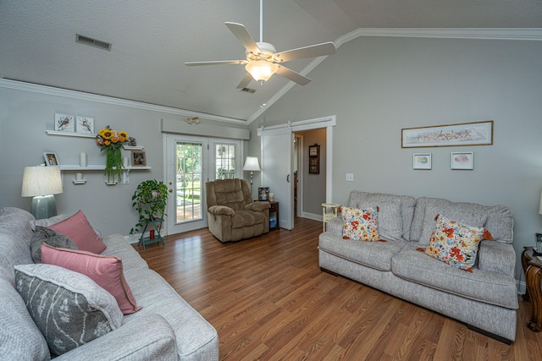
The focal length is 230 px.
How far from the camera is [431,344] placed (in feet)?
5.81

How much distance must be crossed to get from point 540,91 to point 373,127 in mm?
1652

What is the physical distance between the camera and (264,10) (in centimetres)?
281

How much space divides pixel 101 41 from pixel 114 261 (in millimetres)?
2759

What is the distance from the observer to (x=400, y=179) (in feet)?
10.7

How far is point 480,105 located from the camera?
104 inches

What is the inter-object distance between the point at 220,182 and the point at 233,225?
1001 millimetres

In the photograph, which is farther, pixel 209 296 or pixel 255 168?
pixel 255 168

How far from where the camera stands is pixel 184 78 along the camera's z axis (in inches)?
144

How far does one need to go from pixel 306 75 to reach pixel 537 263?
12.8ft

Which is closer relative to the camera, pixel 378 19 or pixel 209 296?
pixel 209 296

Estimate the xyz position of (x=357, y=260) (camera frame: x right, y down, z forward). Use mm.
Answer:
(962, 891, 2555)

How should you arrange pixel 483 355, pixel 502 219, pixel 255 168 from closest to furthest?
1. pixel 483 355
2. pixel 502 219
3. pixel 255 168

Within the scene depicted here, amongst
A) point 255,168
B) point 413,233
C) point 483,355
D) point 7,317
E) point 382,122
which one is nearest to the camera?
point 7,317

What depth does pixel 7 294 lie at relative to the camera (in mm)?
884

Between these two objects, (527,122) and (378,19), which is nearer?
(527,122)

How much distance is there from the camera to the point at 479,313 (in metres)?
1.86

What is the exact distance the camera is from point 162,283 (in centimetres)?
171

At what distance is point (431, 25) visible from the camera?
9.13ft

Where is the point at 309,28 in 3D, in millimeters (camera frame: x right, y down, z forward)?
(560, -2217, 3354)

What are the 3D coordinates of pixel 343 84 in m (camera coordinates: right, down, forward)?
(1.20, -1.58, 3.81)

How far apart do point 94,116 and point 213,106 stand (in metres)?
1.98

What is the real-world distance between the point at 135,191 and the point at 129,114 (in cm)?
131
